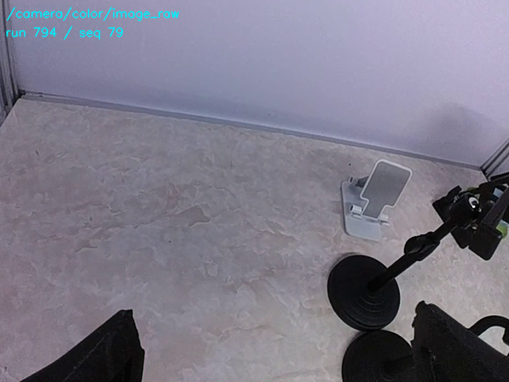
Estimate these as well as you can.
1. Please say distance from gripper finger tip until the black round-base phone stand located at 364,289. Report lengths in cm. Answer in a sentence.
The black round-base phone stand located at 364,289 is located 34.9 cm from the end effector's fingertips.
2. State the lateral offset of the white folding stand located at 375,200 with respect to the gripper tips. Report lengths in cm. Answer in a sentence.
The lateral shift required before the jaws line up with the white folding stand located at 375,200 is 15.5 cm to the right.
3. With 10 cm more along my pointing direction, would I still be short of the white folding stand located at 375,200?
Yes.
